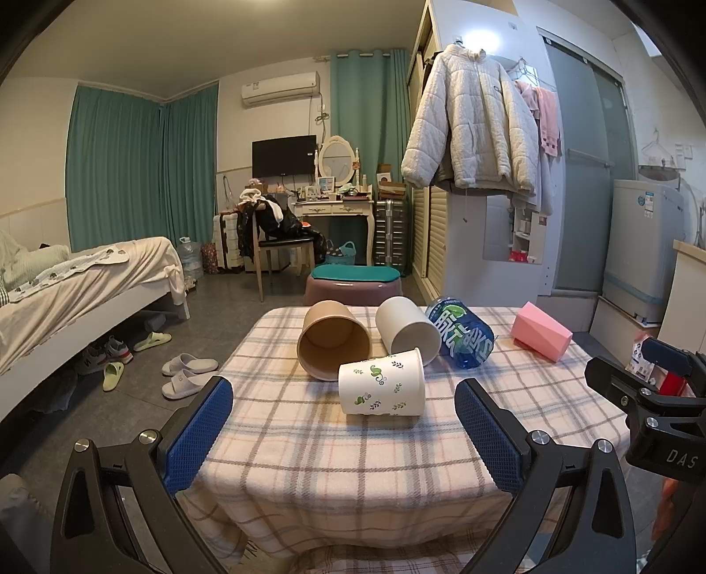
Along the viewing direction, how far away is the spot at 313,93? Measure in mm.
It's 2288 millimeters away.
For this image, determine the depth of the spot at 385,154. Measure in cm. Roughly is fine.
Around 248 centimeters.
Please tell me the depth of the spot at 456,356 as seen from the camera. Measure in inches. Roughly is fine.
Estimated at 13 inches.
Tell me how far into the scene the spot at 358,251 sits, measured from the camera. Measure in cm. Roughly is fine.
Roughly 264 centimeters from the viewpoint.
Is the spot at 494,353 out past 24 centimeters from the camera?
Yes.
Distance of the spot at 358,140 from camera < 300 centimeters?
Yes.
